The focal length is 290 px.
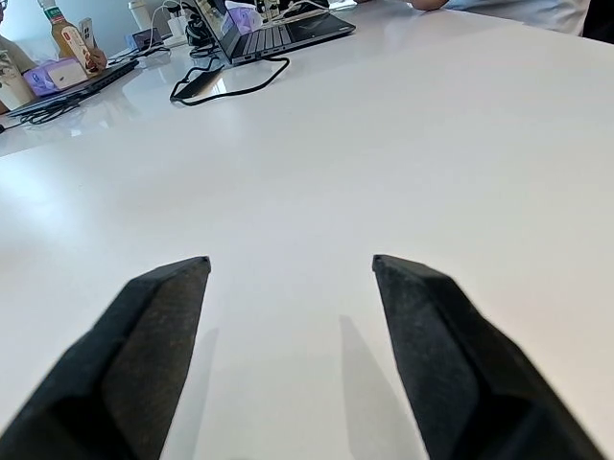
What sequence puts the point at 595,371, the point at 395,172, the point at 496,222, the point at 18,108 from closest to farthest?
the point at 595,371 → the point at 496,222 → the point at 395,172 → the point at 18,108

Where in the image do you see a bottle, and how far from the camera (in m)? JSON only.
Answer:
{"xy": [61, 39], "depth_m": 0.708}

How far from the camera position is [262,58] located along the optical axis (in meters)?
0.544

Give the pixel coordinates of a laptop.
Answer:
(278,34)

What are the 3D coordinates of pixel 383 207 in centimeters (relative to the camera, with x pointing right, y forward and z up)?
(4.8, 17.1, 2.3)

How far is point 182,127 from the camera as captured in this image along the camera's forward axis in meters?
0.350

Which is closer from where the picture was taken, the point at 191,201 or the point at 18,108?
the point at 191,201

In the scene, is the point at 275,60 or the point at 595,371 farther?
the point at 275,60

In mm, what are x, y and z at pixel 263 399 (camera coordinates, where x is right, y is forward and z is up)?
(-14, 108, -56)

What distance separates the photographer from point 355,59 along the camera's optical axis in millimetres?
404

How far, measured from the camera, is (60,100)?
2.129 feet

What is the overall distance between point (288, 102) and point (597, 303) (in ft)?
1.059

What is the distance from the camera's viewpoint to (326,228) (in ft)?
0.551

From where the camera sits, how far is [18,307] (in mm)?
175

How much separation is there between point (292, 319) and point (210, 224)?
0.325 feet

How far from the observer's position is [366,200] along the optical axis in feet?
0.585

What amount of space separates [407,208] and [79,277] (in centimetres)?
20.5

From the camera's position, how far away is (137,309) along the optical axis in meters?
0.064

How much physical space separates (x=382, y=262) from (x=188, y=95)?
0.472m
